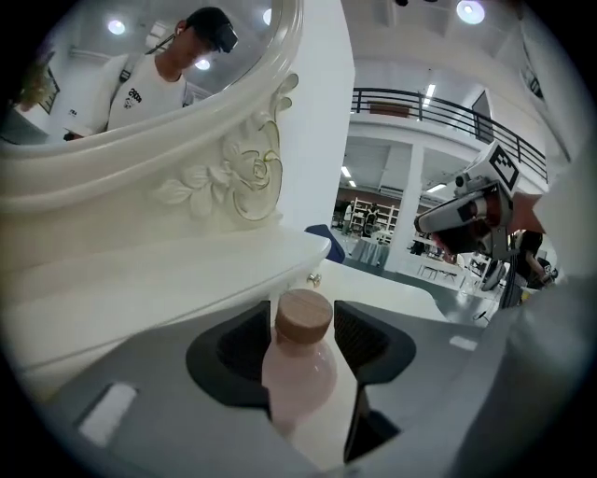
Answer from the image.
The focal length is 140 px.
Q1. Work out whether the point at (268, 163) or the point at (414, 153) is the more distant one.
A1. point at (414, 153)

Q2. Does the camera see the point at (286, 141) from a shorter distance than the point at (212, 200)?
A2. no

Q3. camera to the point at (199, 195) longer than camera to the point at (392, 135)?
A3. no

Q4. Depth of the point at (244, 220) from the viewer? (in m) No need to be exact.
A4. 0.23

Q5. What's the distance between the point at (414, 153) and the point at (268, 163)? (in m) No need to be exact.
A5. 2.76

